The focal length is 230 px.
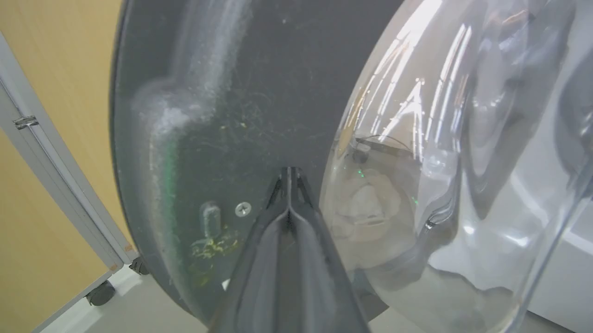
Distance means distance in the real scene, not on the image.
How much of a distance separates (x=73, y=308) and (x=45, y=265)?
0.224 m

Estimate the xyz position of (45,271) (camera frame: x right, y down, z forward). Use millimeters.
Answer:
(-604, 273, 511)

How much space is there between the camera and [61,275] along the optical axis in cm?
54.1

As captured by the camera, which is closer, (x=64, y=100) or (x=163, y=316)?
(x=64, y=100)

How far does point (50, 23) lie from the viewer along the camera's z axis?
426mm

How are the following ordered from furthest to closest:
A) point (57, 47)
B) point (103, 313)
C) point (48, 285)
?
point (103, 313) > point (48, 285) > point (57, 47)

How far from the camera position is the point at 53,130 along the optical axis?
0.472 meters

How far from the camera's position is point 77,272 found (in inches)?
22.51

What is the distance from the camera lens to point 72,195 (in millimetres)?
530

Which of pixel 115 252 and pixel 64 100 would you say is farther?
pixel 115 252

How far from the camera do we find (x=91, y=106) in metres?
0.518

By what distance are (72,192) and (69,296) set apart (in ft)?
0.970

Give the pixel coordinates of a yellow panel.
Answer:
(38, 188)

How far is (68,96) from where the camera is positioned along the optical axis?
48.0cm

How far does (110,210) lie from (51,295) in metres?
0.246

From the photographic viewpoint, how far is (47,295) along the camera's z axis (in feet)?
1.714

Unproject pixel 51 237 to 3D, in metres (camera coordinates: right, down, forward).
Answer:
(-0.578, 0.186, 0.509)

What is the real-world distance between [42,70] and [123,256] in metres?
0.531
